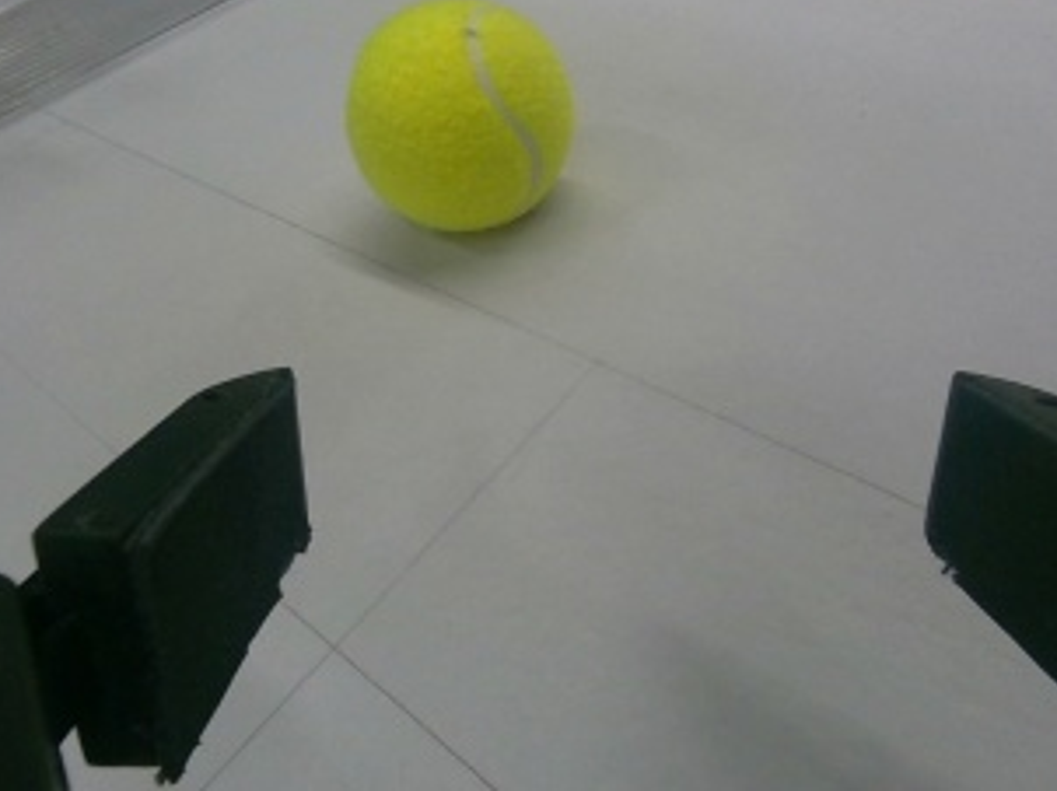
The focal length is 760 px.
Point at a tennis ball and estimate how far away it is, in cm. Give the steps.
Position in the image: (460, 92)
Edge pixels: (348, 113), (572, 113)
Span in pixels = 572 - 348 = 224 px
True span ≈ 6.2 cm
Distance = focal length × true span / span in pixels = 760 × 6.2 / 224 = 21.0 cm
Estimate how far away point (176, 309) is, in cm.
24.0
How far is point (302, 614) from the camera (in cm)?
16.2
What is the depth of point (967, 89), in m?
0.26
